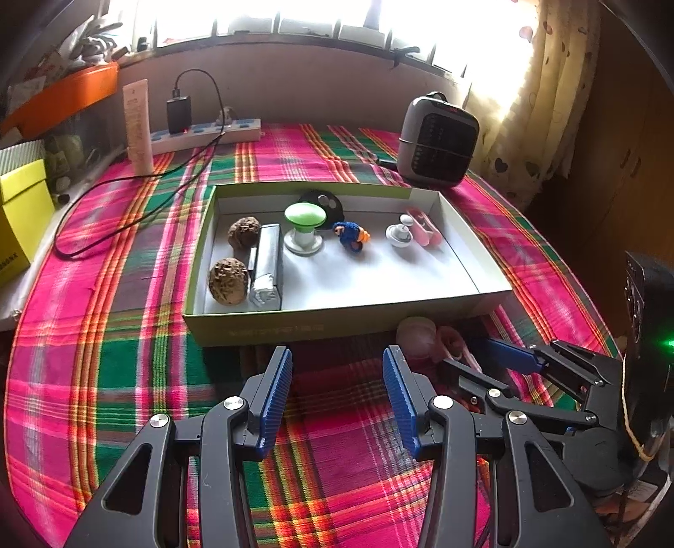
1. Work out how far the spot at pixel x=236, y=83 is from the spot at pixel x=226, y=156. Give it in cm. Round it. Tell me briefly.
About 26 cm, straight-line.
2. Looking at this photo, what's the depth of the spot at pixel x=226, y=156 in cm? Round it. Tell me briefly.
Approximately 33 cm.
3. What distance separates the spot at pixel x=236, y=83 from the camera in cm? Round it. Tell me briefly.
41 cm.
